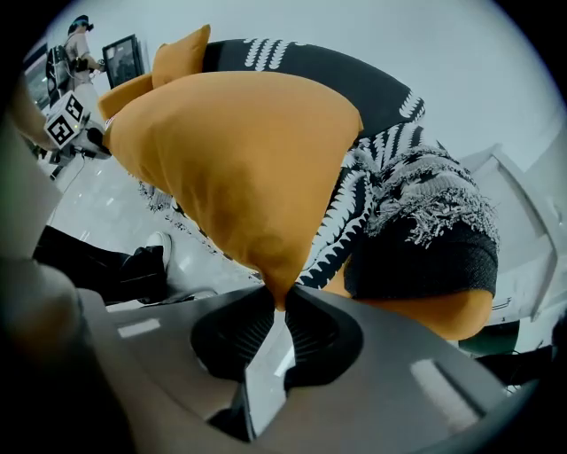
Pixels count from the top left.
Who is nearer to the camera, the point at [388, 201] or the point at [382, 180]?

The point at [388, 201]

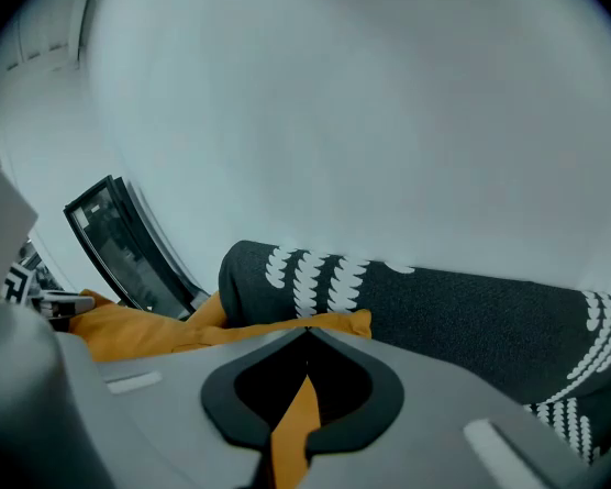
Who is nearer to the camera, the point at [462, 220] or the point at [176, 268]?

The point at [462, 220]

